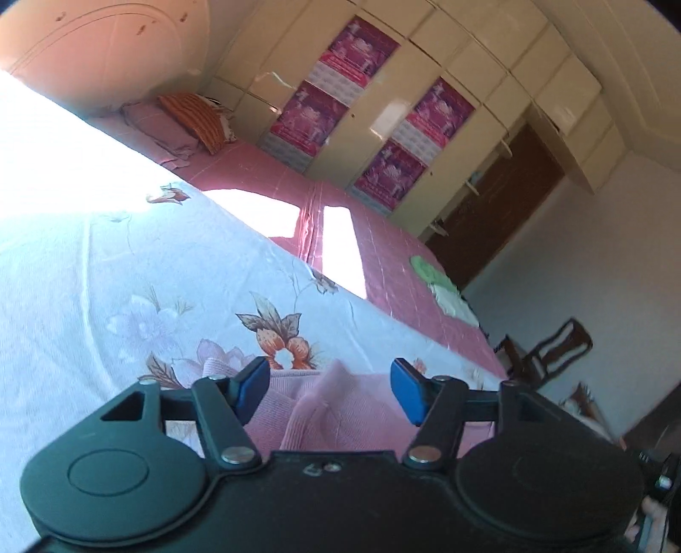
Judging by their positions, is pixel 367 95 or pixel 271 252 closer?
pixel 271 252

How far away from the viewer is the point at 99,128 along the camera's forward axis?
0.719 meters

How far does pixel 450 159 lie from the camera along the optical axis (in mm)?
2176

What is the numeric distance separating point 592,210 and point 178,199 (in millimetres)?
3403

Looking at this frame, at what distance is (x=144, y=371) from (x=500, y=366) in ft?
4.505

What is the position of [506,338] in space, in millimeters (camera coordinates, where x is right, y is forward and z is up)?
(1421, 2302, -406)

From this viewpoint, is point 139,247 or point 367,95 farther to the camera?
point 367,95

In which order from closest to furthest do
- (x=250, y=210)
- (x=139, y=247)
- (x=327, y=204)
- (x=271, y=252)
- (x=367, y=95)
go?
(x=139, y=247), (x=271, y=252), (x=250, y=210), (x=327, y=204), (x=367, y=95)

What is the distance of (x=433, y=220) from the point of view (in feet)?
8.175

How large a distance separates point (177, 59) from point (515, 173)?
2989 millimetres

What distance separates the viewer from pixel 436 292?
137.9 cm

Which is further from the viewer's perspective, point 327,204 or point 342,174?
point 342,174

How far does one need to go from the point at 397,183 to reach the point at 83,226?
2347 mm

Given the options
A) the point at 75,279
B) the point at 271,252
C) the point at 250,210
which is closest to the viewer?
the point at 75,279

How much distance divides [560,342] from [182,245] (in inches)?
113.46

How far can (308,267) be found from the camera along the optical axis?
32.8cm

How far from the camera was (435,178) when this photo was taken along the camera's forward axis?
2268 mm

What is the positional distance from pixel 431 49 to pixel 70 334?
7.949 feet

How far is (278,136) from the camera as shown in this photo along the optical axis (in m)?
2.031

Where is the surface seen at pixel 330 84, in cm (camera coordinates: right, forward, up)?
(-2.1, 183.7, 139.0)

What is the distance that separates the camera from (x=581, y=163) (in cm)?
208.6

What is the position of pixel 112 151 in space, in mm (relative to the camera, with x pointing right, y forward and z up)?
(-218, 235, 136)

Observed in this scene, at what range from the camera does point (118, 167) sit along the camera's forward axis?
0.229 m
